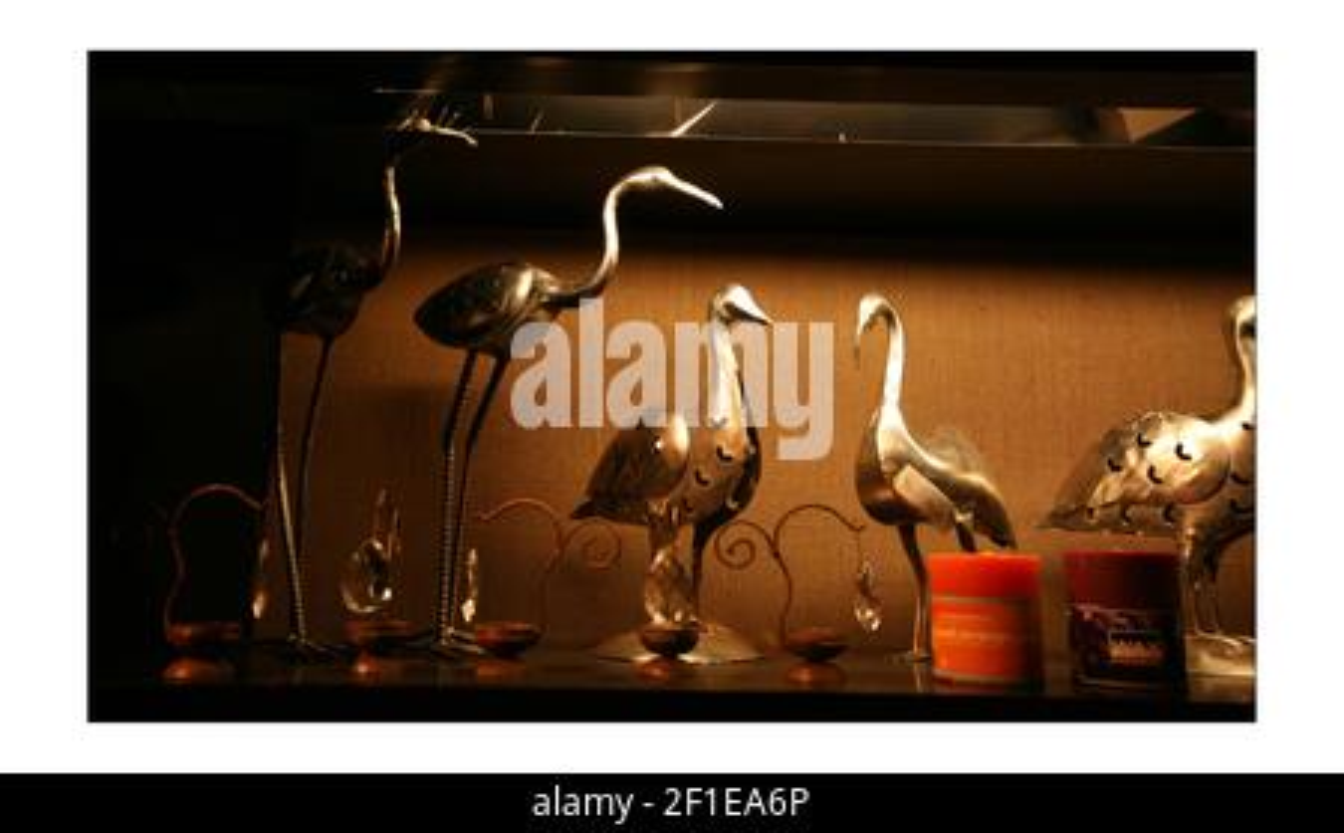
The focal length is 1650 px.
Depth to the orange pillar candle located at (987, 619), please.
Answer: Roughly 1.16 meters
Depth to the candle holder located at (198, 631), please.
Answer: Roughly 1.22 meters
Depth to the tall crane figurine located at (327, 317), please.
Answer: Roughly 1.33 meters
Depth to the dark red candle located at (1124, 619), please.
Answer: Roughly 1.16 meters
